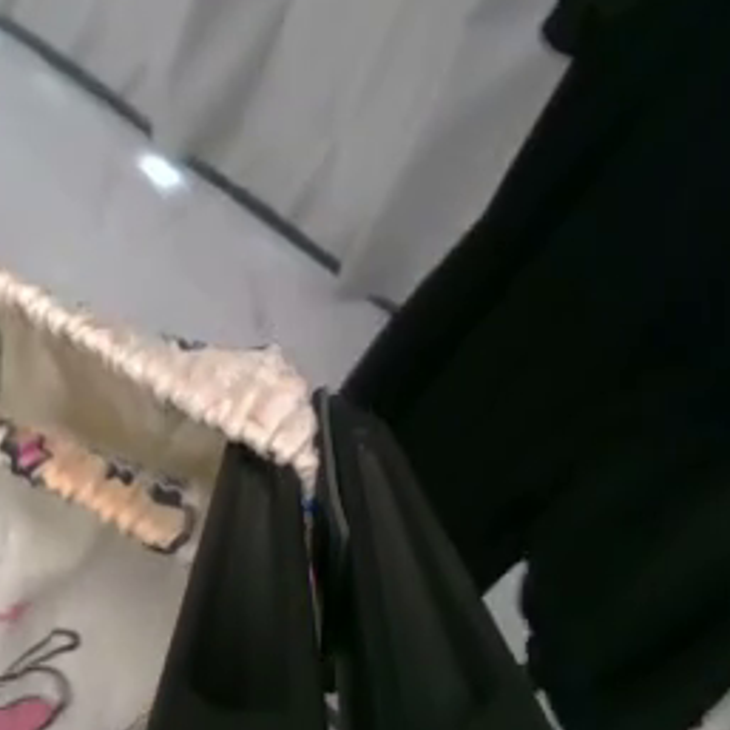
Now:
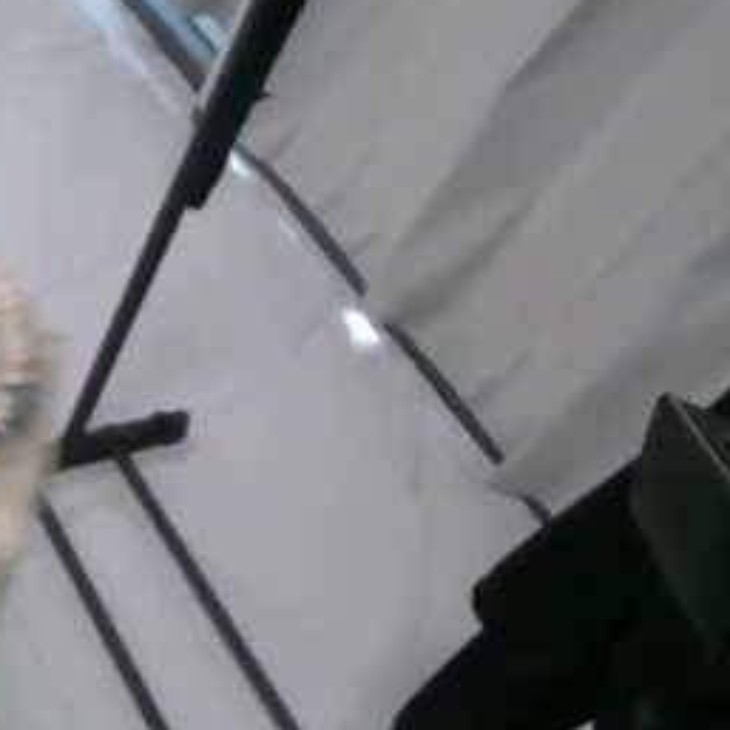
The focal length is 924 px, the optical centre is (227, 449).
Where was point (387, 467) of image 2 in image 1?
[229, 312]
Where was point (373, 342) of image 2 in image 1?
[178, 182]
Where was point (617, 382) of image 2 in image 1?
[427, 157]
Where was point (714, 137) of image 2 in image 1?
out of view
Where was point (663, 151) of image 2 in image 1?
out of view
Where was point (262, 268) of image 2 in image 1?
[37, 139]
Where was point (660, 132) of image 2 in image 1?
out of view
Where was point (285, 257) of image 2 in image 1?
[57, 118]
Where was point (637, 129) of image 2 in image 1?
out of view
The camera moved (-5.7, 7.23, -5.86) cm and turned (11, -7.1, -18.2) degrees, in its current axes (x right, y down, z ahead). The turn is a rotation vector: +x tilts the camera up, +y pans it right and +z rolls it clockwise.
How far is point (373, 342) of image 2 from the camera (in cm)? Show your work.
In image 1: (178, 182)
Lens distortion: small
With the camera's turn undone = (178, 182) rotated by (-11, 7.1, 18.2) degrees = (347, 379)
Parallax in y = 379 − 342 = 37 px
Pixels from centre = 379 − 449 = -70 px
Depth = (focal length × move down − pixels from centre × move ahead) ÷ parallax = (924 × 7.23 − (-70) × (-5.86)) ÷ 37 = (6680.52 − 410.2) ÷ 37 = 6270.32 ÷ 37 = 169.5 cm
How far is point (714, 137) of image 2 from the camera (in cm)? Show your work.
In image 1: out of view, so can't triangulate
Depth by eye ≈ 126.1 cm
